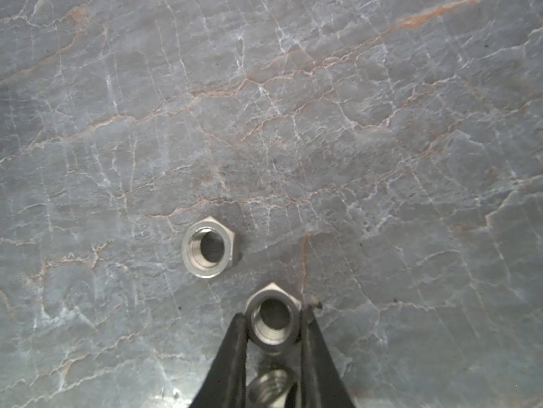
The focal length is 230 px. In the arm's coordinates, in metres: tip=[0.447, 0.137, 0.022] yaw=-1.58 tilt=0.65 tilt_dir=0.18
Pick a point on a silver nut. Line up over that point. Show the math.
Silver nut: at (273, 293)
Where the gripper would land: (271, 326)
Offset right in the picture ≈ 0.001 m
Offset up in the picture ≈ 0.013 m
Picture right, in the arm's axes = (cos(yaw), sin(yaw)) = (cos(-1.58), sin(-1.58)) = (-0.009, -1.000)
Picture up, in the arm's axes = (-sin(yaw), cos(yaw)) = (1.000, -0.009)
Move = offset right × picture right + offset up × picture up = 0.001 × (-0.009, -1.000) + 0.013 × (1.000, -0.009) = (0.013, -0.001) m
New position = tip + move = (0.447, 0.137) + (0.013, -0.001) = (0.460, 0.136) m
Length of the move = √(0.013² + (-0.001)²) = 0.013 m
Lined up before moving (within 0.02 m)? 0.013 < 0.02, so yes
